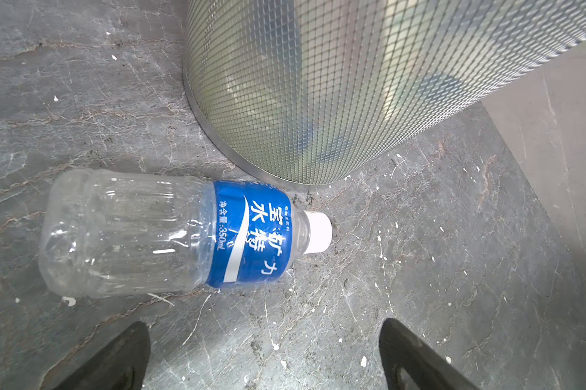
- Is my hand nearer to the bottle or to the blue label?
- That's the blue label.
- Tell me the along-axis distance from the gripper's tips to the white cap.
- Roughly 3.5 inches ahead of the tips.
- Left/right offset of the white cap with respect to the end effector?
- I'd say 1.6 inches right.
